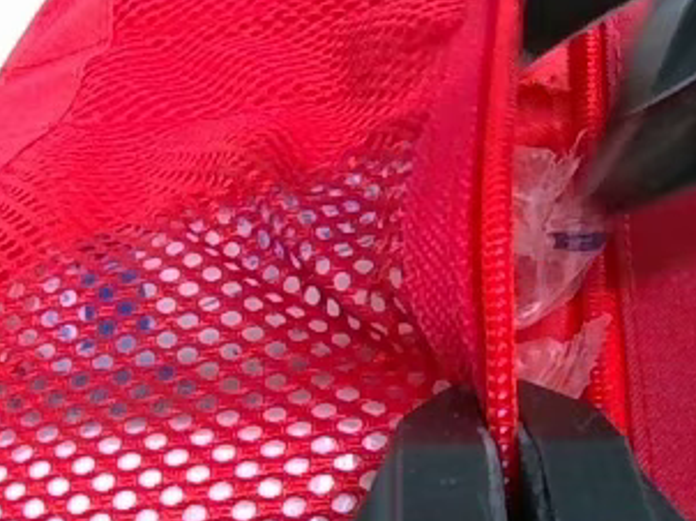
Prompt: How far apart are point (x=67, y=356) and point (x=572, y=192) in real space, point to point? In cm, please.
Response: 7.9 cm

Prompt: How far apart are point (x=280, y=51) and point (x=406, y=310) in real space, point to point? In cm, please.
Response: 8.2 cm

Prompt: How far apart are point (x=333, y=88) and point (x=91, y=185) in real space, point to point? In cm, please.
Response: 4.6 cm

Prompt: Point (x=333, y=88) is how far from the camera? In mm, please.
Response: 165 mm

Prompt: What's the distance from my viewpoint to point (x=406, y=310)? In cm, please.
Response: 11.5 cm

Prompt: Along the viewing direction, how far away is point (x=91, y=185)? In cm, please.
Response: 16.3 cm

